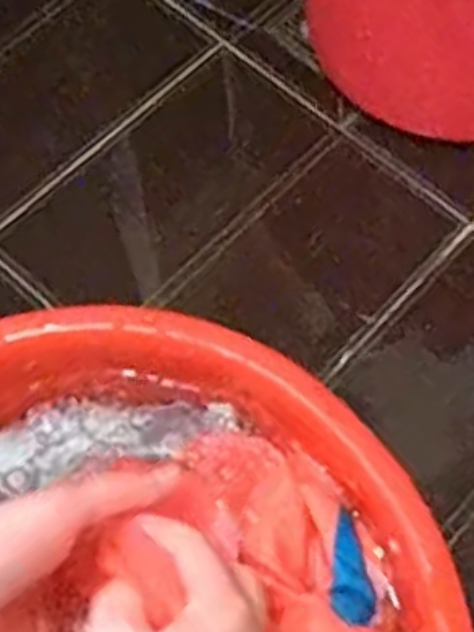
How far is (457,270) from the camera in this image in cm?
85.8

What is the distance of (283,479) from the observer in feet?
1.723

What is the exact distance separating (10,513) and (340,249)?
1.739 feet

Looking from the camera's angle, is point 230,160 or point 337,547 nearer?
point 337,547

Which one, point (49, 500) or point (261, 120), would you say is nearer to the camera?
point (49, 500)

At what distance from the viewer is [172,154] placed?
0.934m

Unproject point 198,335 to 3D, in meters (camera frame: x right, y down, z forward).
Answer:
(-0.020, 0.010, 0.539)

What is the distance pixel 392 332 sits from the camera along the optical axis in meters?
0.863

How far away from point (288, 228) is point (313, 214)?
0.025 meters

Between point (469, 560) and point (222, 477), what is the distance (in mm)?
355

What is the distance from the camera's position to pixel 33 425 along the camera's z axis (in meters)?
0.561

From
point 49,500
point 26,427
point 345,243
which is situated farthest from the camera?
point 345,243

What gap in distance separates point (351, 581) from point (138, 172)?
0.517 m

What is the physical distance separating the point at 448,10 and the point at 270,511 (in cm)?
57.1

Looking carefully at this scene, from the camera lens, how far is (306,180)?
0.922 meters

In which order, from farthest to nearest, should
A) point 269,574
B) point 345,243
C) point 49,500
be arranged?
point 345,243 > point 269,574 > point 49,500

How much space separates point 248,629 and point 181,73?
65.1 cm

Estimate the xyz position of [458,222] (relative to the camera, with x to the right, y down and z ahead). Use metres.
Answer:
(0.194, -0.082, 0.884)

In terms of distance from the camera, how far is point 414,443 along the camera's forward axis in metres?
0.843

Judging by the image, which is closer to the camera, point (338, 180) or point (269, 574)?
point (269, 574)

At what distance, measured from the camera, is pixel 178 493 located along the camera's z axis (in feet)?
1.714

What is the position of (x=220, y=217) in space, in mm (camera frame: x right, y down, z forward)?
(-14, -89, 925)

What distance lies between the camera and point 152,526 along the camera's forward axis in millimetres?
459
